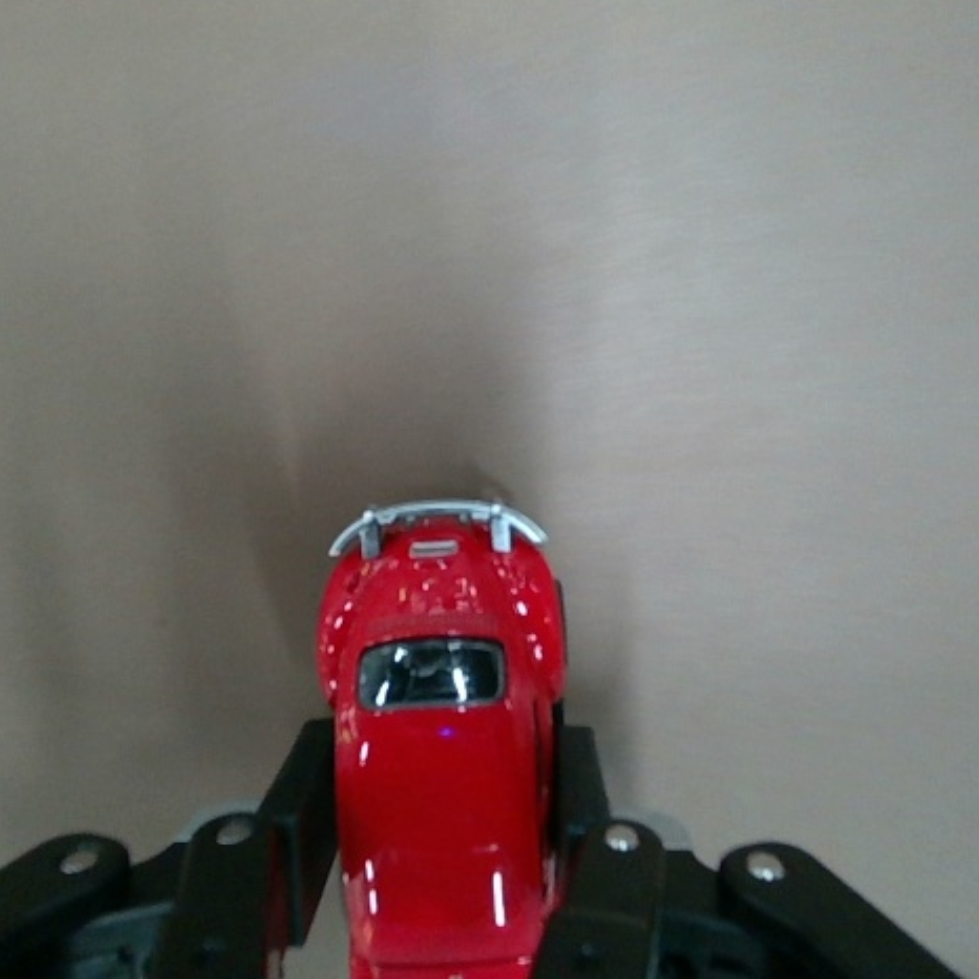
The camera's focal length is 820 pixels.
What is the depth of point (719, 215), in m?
0.16
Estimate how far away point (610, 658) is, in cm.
17.2
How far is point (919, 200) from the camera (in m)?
0.16
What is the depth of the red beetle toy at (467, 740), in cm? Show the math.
Real size ≈ 3.9 cm
Endpoints: (332, 740), (555, 740)
Size in pixels = 555 − 332 = 223 px
Depth = focal length × real size ÷ size in pixels = 820 × 3.9 ÷ 223 = 14.3 cm
